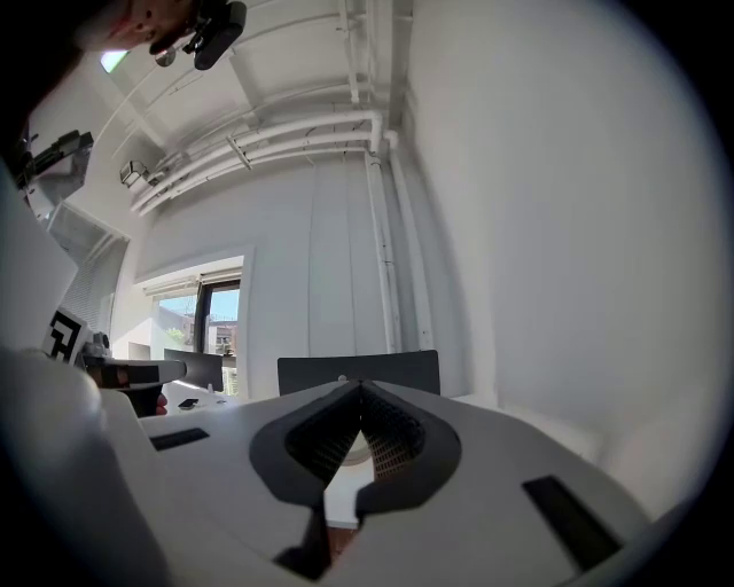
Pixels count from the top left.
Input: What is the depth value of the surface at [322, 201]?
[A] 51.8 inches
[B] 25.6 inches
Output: A
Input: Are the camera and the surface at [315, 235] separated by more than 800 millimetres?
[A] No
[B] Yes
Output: B
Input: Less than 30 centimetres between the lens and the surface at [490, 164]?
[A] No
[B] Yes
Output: A
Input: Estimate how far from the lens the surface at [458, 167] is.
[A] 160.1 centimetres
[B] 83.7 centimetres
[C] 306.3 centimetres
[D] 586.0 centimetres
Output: B
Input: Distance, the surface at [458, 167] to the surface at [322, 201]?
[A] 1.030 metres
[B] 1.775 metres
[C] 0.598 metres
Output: A
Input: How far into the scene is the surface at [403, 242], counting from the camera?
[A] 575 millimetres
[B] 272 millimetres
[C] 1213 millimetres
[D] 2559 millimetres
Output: C
